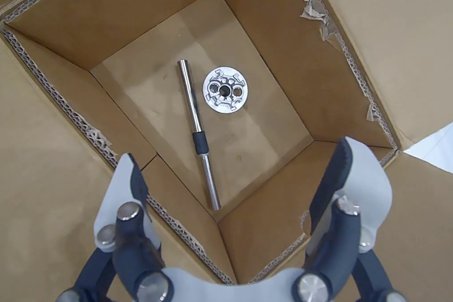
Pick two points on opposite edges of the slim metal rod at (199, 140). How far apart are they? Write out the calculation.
Physical size ~ 22.5 cm
Opposite edges: (180, 60), (216, 210)
Apparent size = sqrt((216 - 180)**2 + (210 - 60)**2) = 154 px
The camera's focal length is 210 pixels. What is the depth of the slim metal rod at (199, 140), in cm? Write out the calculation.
Distance = focal length * physical size / apparent size = 210 * 22.5 / 154 = 30.7 cm
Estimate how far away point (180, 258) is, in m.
0.182
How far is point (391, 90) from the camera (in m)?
0.211
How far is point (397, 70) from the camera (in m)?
0.204
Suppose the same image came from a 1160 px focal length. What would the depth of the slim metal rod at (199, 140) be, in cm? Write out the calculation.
Distance = focal length * physical size / apparent size = 1160 * 22.5 / 154 = 169.5 cm
